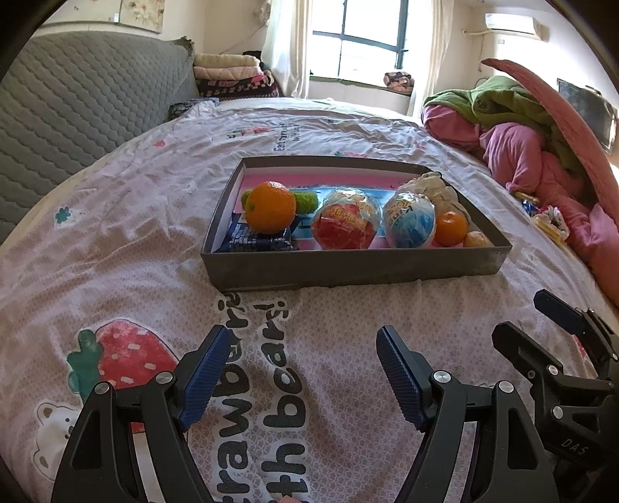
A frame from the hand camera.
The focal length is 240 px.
Looking at this photo, would you say the spot at pixel 457,164 is nearer to the camera than the spot at pixel 234,228?
Answer:
Nope.
If you measured from the camera, how much farther would the spot at pixel 413,131 be than the spot at pixel 200,342 (cm)?
Answer:
The depth offset of the spot at pixel 413,131 relative to the spot at pixel 200,342 is 54.3 cm.
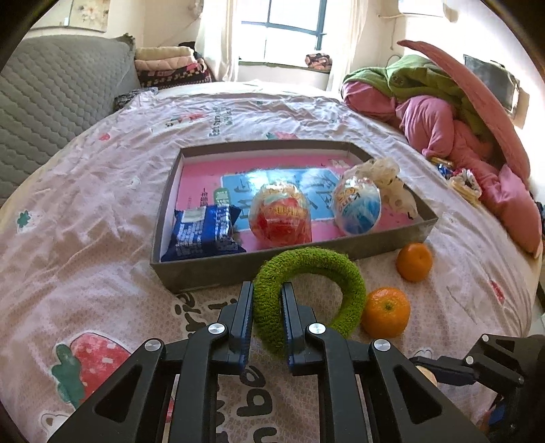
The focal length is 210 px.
Looking at this photo, would you say the spot at pixel 331,76 is nearer to the camera than the spot at pixel 339,117?
Answer:
Nope.
If you measured from the camera, how much farther would the spot at pixel 300,66 be than the spot at pixel 135,184 (cm)?
Answer:
The depth offset of the spot at pixel 300,66 relative to the spot at pixel 135,184 is 192.4 cm.
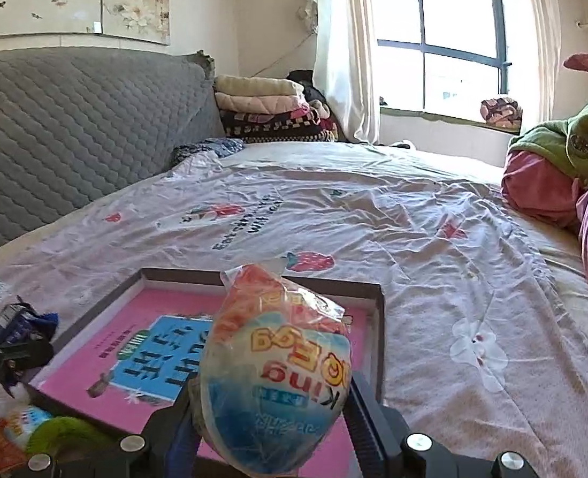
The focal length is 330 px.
Looking at this photo, would you say the spot at pixel 185,368 is nearer to the camera than the spot at pixel 486,67?
Answer:
Yep.
If you measured from the camera, how much farther would the spot at pixel 403,63 be than the spot at pixel 401,401 (cm)?
Answer:
The depth offset of the spot at pixel 403,63 relative to the spot at pixel 401,401 is 272.4 cm.
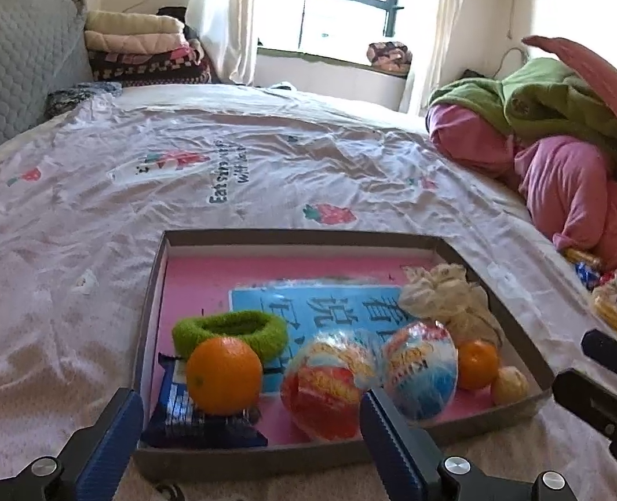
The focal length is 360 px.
Looking at this photo, would you say the spot at pixel 53,284 is nearer to the camera than the spot at pixel 76,253?
Answer:
Yep.
If you measured from the camera, how much farther would the spot at pixel 504,51 be than the spot at pixel 251,340 (cm)?
Answer:
The depth offset of the spot at pixel 504,51 relative to the spot at pixel 251,340 is 247.8 cm.
